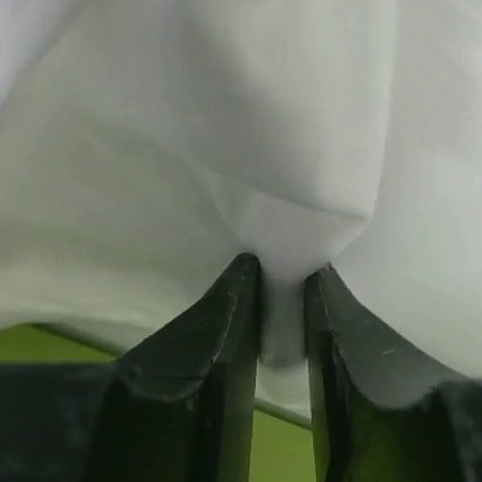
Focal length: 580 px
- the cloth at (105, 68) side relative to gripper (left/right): Left.
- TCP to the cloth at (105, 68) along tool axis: 1.7 cm.
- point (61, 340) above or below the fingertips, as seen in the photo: Below.
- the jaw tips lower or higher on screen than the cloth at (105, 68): Lower.
